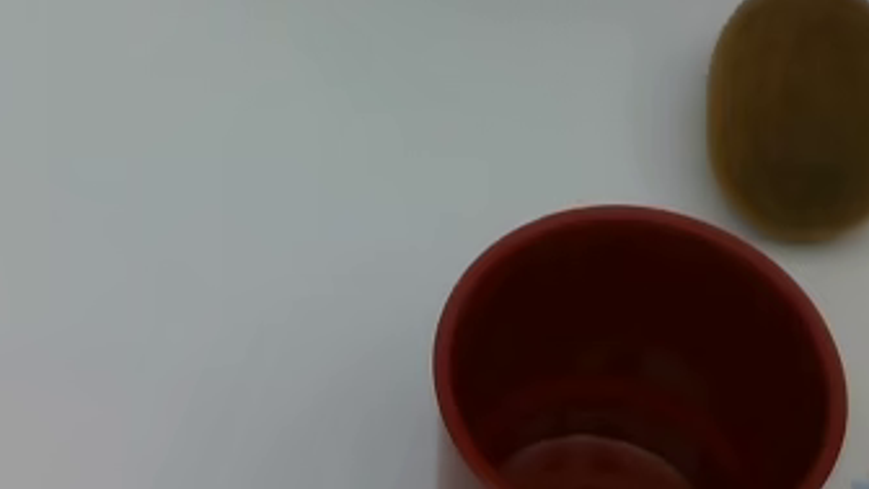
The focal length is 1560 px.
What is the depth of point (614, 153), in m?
0.479
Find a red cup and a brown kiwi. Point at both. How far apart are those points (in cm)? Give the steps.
Red cup: at (640, 381), depth: about 38.9 cm
Brown kiwi: at (805, 104), depth: about 44.0 cm
Offset in the image plane: about 8.9 cm
Depth offset = 44.0 - 38.9 = 5.1 cm
Total distance = sqrt(offset in the image plane^2 + depth offset^2) = sqrt(8.9^2 + 5.1^2) = 10.3 cm
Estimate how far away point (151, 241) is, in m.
0.463
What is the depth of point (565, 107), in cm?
49.2
